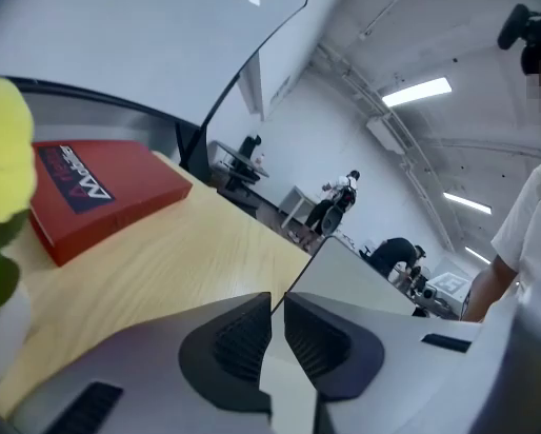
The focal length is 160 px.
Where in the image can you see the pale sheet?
(362, 271)

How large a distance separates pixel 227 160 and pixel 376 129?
3285mm

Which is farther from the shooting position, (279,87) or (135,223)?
(279,87)

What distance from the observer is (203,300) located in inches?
6.74

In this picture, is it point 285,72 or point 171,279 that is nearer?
point 171,279

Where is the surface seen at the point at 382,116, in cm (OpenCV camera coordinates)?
(236.0, -215.9, 257.4)

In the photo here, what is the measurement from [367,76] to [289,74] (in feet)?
5.176

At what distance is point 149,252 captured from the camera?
0.170m

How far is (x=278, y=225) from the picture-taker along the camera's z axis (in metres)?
3.025

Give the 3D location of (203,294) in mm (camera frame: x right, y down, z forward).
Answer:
(-83, 95, 178)

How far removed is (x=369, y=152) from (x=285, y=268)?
13.437 ft

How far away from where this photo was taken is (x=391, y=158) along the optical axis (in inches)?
127.49

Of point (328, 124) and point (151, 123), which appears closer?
point (151, 123)

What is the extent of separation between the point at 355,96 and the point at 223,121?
10.505 ft

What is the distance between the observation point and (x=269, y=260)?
336 millimetres

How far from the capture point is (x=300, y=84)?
9.617 feet

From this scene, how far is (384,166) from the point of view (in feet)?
10.855

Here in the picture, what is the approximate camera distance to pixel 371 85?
2.133 m
